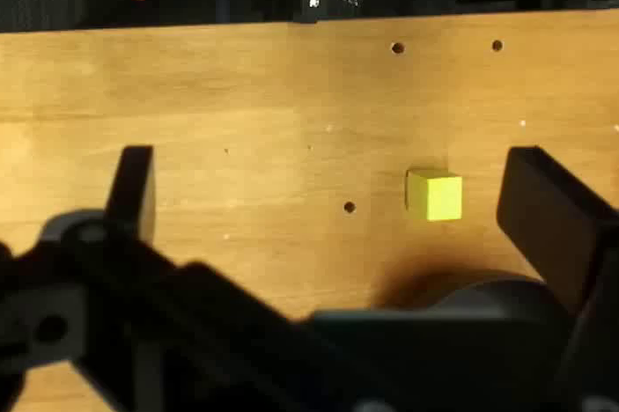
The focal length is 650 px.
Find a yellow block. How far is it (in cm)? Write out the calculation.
Pixel: (432, 182)
Edge pixels: (407, 195), (461, 195)
Size in pixels = 461 - 407 = 54 px
Physical size: about 4.1 cm
Distance = focal length * physical size / size in pixels = 650 * 4.1 / 54 = 49.4 cm
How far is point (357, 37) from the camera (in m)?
0.50
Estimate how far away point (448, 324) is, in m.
0.10
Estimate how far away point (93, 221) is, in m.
0.12
